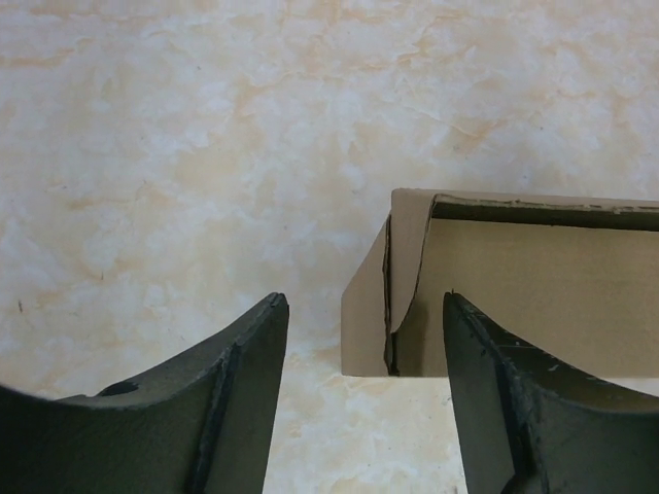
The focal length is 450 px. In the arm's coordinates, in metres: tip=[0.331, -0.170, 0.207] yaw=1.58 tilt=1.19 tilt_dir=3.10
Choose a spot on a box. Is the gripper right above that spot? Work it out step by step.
Box: pixel (644, 287)
Going straight down, the gripper lands at: (332, 353)
Gap right in the image ≈ 0.113 m
Gap up in the image ≈ 0.011 m
Image right, in the arm's axes = (cos(yaw), sin(yaw)) = (cos(1.58), sin(1.58)) = (-0.009, 1.000)
Image up, in the arm's axes = (-sin(yaw), cos(yaw)) = (-1.000, -0.009)
Move = gap right × image right + gap up × image up = 0.113 × (-0.009, 1.000) + 0.011 × (-1.000, -0.009) = (-0.012, 0.113) m
New position = tip + move = (0.331, -0.170) + (-0.012, 0.113) = (0.319, -0.057) m
Distance to move = √((-0.012)² + 0.113²) = 0.114 m
Lined up (within 0.02 m)? 0.114 ≥ 0.02, so no
